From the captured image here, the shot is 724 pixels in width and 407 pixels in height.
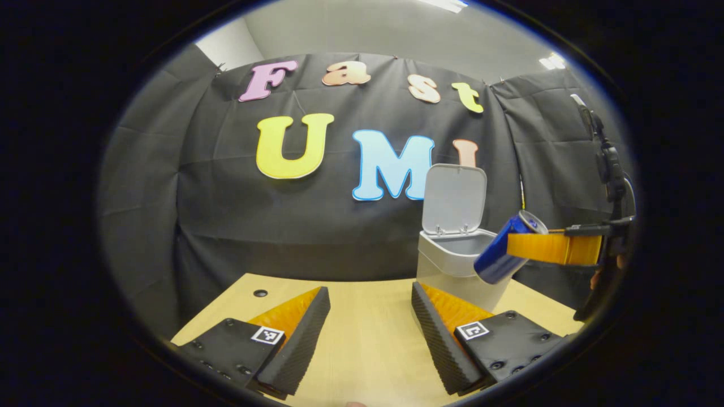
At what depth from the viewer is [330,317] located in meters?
0.446

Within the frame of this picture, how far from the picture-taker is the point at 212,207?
0.682 m

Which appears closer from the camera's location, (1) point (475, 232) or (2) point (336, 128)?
(1) point (475, 232)

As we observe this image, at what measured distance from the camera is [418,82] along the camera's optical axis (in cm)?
77.8

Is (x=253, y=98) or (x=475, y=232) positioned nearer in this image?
(x=475, y=232)

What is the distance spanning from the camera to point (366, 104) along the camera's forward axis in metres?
0.756

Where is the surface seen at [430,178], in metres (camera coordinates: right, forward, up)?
(0.178, 0.438, 0.088)

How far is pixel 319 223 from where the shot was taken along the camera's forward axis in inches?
28.79

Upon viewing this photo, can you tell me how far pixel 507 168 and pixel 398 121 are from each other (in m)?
0.764

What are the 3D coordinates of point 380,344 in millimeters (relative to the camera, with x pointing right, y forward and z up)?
(49, 326, -386)

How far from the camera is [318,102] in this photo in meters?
0.731

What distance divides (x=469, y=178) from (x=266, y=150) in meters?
0.814

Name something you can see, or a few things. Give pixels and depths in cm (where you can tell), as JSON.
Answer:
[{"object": "blue pop can", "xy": [497, 259]}, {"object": "light wooden desk", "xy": [367, 339], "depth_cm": 34.9}, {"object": "grey desktop bin", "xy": [452, 257], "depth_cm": 27.9}, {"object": "black stand", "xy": [608, 163]}]

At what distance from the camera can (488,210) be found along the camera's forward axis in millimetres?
863

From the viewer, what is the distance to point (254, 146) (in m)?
0.702

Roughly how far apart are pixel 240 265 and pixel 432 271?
0.846 meters

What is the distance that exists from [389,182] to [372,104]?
0.462 metres

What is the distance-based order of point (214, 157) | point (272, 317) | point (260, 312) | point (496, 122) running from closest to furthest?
point (272, 317) < point (260, 312) < point (214, 157) < point (496, 122)
